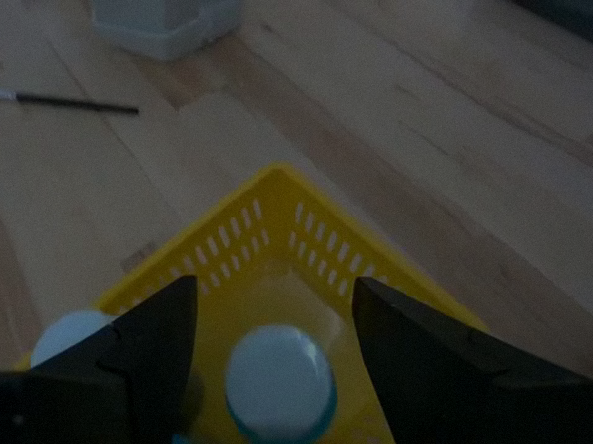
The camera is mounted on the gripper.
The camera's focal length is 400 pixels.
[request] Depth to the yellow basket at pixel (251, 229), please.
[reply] Maybe 0.198 metres.
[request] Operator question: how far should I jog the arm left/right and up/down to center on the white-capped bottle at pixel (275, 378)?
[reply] You'd go 0.001 metres to the left and 0.016 metres down.
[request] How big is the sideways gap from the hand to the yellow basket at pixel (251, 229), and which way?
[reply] 0.004 metres to the left, more or less.
